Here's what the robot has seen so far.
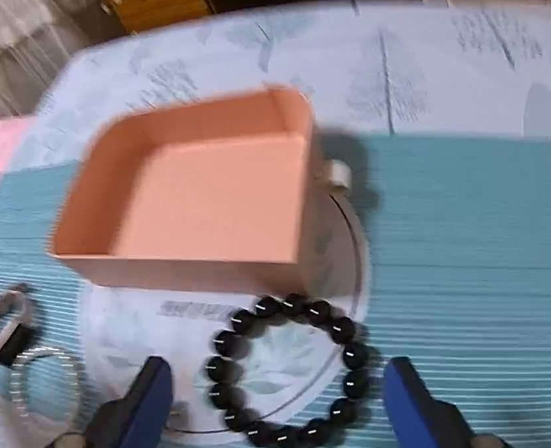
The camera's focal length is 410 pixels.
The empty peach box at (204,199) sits 288 mm from the camera.
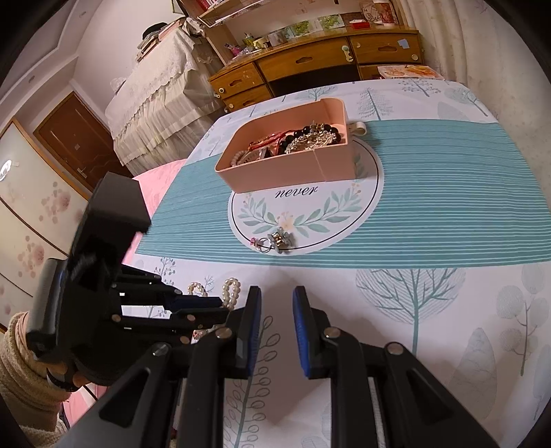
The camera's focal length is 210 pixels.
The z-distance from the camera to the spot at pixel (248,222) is 254 mm.
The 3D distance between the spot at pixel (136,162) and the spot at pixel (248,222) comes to 2188 mm.
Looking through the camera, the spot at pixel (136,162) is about 1740 mm away.
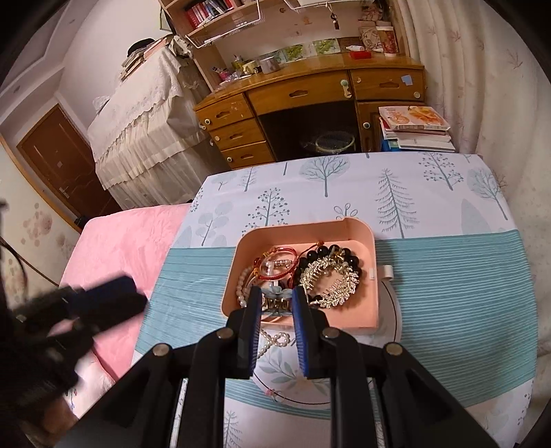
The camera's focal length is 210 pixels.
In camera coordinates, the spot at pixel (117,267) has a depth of 703 mm.
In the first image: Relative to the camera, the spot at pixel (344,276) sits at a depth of 232 mm.
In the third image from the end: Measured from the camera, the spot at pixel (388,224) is 243 mm away.
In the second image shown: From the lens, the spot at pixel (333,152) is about 195 mm away.
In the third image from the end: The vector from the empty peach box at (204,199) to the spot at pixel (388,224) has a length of 130 mm.
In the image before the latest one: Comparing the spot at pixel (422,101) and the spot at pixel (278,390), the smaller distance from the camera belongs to the spot at pixel (278,390).
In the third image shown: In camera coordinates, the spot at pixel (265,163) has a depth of 1223 mm.
